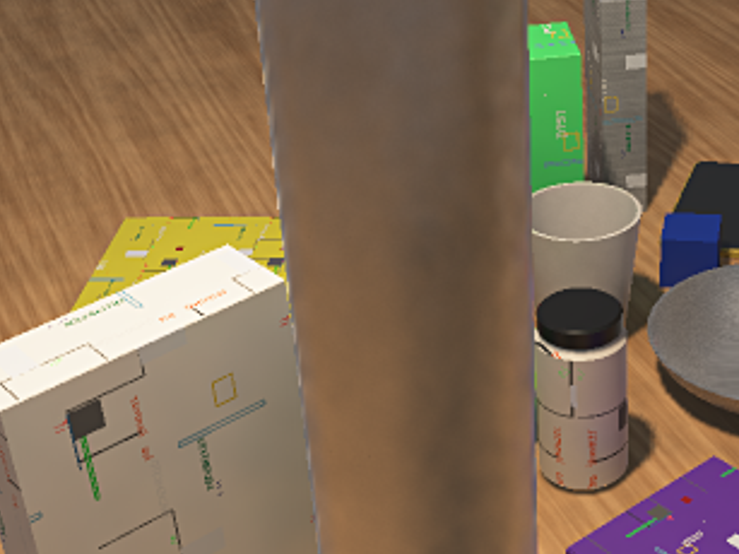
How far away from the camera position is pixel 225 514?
2.901ft

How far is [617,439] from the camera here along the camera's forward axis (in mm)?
1000

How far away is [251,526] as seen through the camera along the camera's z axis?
901 millimetres

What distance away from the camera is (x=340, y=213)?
451mm

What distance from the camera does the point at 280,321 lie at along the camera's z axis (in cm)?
85.8

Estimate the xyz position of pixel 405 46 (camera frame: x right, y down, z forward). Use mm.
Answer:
(10, -62, 420)

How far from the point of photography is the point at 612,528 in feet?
3.173

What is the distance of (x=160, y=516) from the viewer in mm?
854

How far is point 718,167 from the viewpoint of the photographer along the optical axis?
1.380 metres

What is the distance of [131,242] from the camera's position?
126.5 cm
